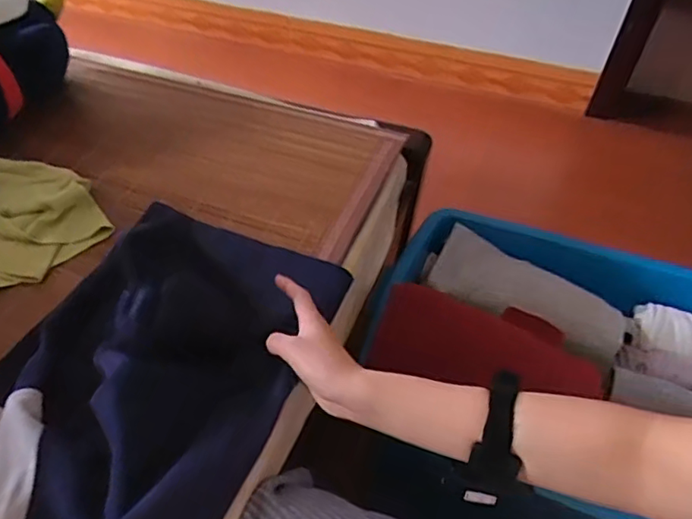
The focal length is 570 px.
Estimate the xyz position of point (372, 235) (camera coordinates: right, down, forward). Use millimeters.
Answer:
(32, -30, 719)

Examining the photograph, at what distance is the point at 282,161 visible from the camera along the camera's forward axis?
0.80 m

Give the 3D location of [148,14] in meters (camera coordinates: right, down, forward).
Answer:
(-0.725, -0.896, 2.035)

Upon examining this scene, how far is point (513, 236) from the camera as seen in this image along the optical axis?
3.065 feet

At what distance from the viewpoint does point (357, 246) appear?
2.281ft

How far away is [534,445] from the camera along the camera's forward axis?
42.7cm

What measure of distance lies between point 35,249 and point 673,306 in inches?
35.70

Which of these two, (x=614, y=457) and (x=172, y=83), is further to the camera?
(x=172, y=83)

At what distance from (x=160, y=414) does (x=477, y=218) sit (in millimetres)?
649

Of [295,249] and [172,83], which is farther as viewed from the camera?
[172,83]

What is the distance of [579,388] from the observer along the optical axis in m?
0.75

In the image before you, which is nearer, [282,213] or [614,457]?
[614,457]

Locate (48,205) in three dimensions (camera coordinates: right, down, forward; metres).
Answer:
(-0.355, -0.065, 0.647)

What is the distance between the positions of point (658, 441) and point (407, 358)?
15.82 inches

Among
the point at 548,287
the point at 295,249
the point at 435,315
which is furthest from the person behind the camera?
the point at 548,287

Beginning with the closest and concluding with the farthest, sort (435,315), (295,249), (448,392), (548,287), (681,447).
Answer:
(681,447), (448,392), (295,249), (435,315), (548,287)

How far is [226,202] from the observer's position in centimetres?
72.1

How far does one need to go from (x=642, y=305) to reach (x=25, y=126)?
3.132 ft

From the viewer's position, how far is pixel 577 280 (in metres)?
0.93

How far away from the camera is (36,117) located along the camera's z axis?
0.79m

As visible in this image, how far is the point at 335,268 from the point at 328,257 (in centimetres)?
5.5

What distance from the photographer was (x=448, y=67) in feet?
6.30

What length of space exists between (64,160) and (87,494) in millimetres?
521
